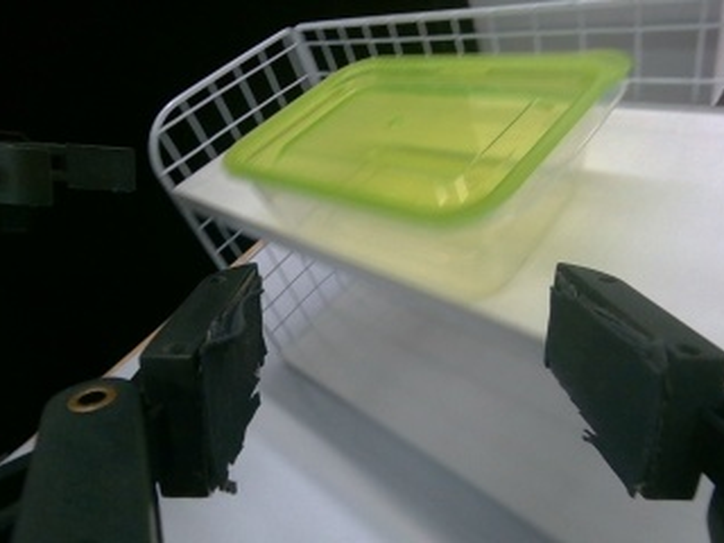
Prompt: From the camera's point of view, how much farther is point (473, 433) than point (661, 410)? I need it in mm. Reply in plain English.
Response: I'd say 284 mm.

